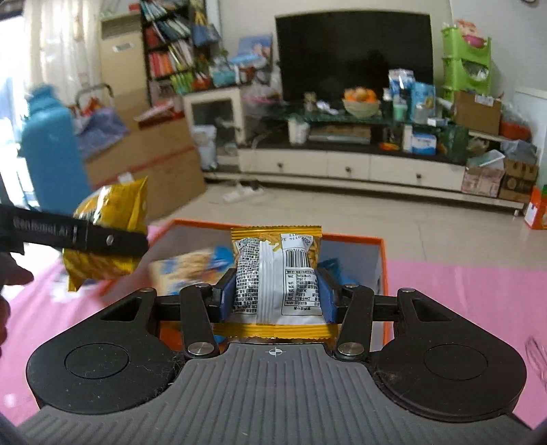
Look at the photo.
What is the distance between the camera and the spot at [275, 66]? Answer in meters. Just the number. 1.75
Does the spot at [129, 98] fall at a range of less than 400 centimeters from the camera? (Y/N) Y
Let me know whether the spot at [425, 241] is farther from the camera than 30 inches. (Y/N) Y
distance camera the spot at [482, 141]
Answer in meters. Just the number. 1.09
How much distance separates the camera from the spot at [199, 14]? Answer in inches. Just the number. 61
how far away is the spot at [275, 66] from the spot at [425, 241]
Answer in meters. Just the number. 1.62
